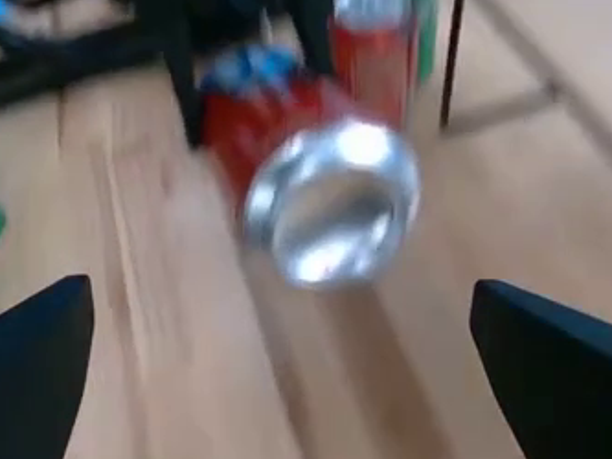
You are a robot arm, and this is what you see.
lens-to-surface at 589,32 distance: 56.1 cm
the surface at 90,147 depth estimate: 53.8 cm
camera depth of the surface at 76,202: 50.0 cm
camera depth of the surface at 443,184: 47.7 cm
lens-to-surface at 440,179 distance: 48.0 cm
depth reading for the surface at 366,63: 43.0 cm
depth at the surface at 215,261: 45.3 cm
